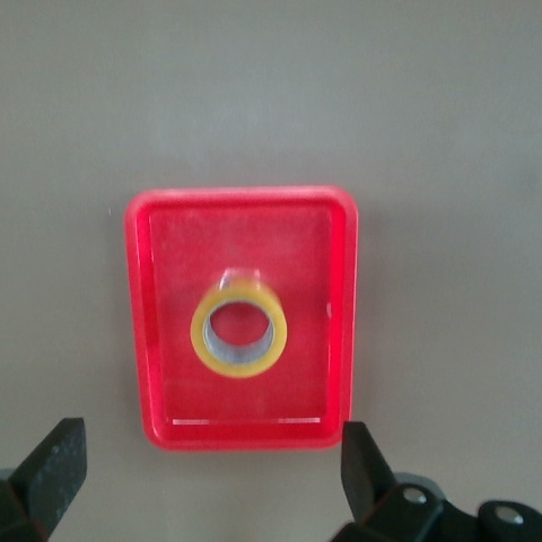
Find the true width of the tape at (x=229, y=360). (in centimetres) Format: JSON
Answer: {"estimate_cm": 10.9}
